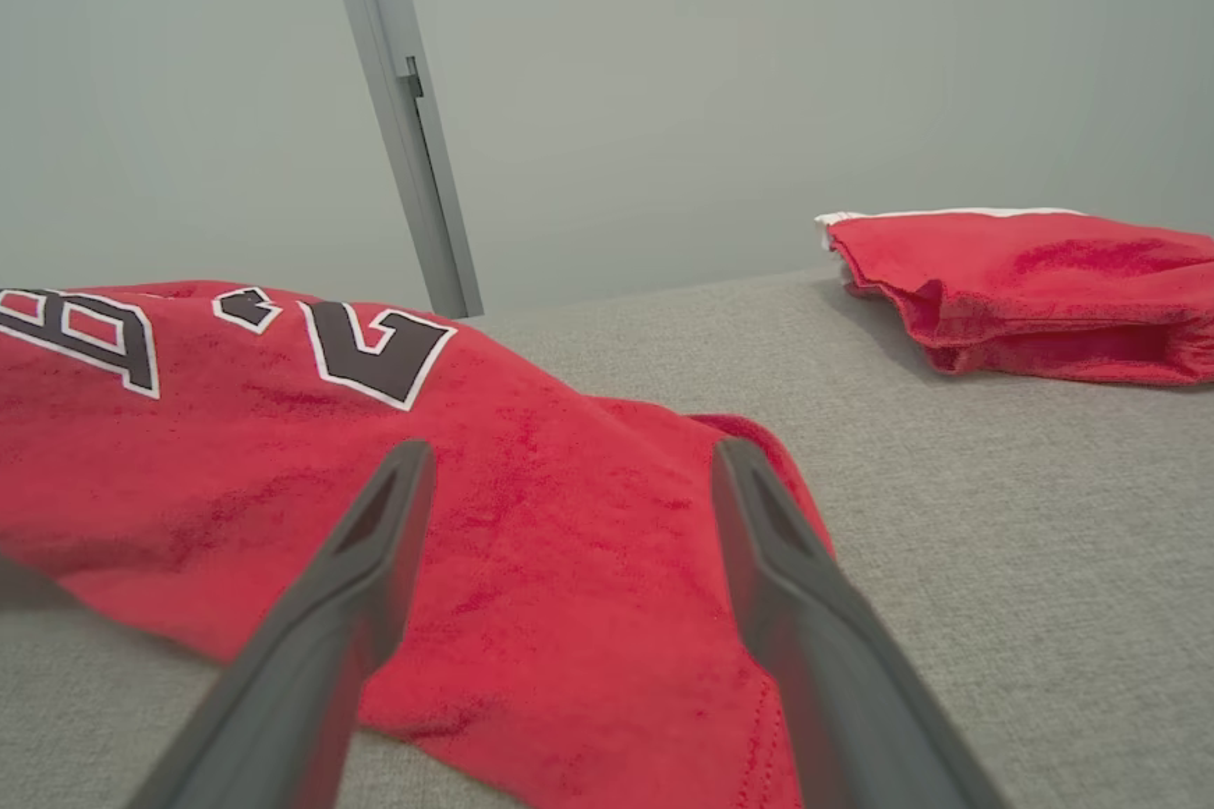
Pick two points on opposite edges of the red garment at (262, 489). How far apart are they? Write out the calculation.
Real span ≈ 11.4 cm
Edges: (207, 653), (325, 304)
Apparent span = √((325 - 207)² + (653 - 304)²) = 368 px
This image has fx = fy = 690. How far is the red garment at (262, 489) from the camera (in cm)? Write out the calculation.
Distance from the camera = focal length × real span / apparent span = 690 × 11.4 / 368 = 21.4 cm
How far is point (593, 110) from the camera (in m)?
0.650
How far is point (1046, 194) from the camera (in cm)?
66.7
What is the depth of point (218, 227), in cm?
72.7
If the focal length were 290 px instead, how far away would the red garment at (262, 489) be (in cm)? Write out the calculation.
Distance from the camera = focal length × real span / apparent span = 290 × 11.4 / 368 = 9.0 cm
